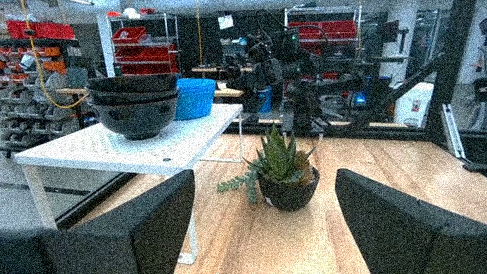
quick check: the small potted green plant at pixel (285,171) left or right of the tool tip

Right

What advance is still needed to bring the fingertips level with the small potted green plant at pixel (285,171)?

23.8cm

